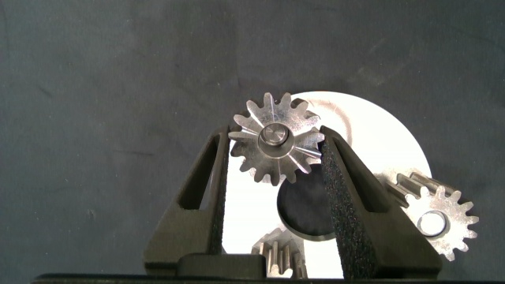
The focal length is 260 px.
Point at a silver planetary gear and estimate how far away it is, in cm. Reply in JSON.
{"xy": [278, 138], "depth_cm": 11.8}
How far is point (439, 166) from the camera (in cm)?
15.8
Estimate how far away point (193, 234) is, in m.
0.069
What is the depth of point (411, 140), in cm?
14.9
